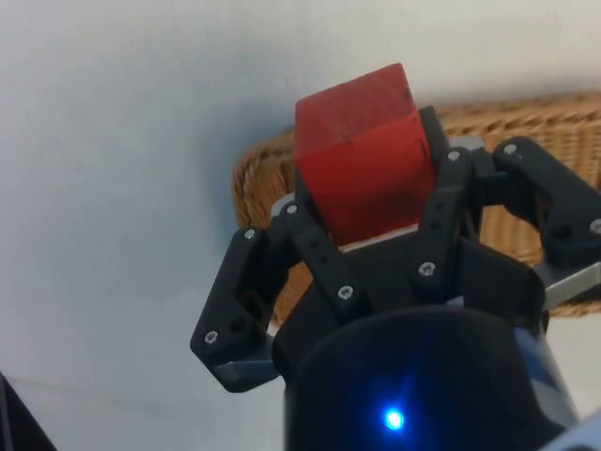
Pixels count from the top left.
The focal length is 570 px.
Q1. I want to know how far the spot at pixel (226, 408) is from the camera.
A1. Roughly 625mm from the viewpoint.

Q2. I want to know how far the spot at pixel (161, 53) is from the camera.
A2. Roughly 377mm from the viewpoint.

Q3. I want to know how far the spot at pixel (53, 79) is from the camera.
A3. Roughly 387mm from the viewpoint.

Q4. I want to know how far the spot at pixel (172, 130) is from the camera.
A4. Roughly 412mm from the viewpoint.

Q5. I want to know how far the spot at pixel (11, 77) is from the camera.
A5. Roughly 386mm from the viewpoint.

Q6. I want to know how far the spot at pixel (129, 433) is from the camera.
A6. Roughly 652mm from the viewpoint.

